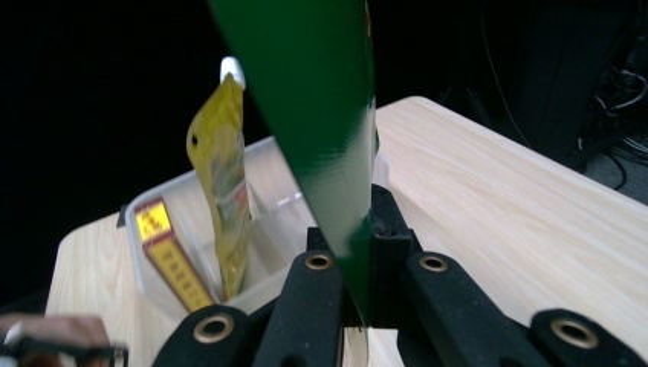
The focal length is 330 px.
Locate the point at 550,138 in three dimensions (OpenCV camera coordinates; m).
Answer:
(0.848, -0.168, 1.230)

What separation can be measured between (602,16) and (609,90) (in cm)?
38.3

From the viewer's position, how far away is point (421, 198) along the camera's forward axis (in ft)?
1.33

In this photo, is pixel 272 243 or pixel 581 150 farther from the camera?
pixel 581 150

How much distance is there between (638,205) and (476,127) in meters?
0.21

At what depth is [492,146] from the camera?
1.514 ft

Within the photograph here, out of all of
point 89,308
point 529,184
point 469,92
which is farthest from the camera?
point 469,92

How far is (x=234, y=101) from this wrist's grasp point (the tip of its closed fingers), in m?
0.17

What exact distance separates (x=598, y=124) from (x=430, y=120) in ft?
3.72

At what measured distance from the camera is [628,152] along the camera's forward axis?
4.380ft

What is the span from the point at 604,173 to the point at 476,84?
599 millimetres

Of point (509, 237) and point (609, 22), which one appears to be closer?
point (509, 237)

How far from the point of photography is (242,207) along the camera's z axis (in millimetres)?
290

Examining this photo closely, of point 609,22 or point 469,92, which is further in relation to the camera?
point 469,92

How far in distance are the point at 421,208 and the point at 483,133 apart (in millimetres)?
185

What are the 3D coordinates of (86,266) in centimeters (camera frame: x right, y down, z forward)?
(-28.6, 10.1, 39.8)

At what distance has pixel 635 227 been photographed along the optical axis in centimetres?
32.8

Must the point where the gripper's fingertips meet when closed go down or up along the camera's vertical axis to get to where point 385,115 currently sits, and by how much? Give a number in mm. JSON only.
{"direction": "up", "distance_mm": 123}

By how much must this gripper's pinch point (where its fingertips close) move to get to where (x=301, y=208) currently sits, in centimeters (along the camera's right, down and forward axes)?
(-3.6, 2.5, 30.8)

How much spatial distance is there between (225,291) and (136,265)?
7.7cm

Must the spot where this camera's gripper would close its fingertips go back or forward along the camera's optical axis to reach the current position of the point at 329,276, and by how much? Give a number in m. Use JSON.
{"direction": "back", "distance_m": 0.044}

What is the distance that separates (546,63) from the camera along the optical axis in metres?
1.12

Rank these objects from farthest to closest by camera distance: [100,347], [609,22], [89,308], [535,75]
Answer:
[535,75] > [609,22] > [89,308] > [100,347]

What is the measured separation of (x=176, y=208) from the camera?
1.172 feet

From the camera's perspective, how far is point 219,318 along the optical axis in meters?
0.06

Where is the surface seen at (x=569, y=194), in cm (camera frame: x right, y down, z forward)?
(27.7, 1.3, 37.1)

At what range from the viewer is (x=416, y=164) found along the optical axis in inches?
17.95
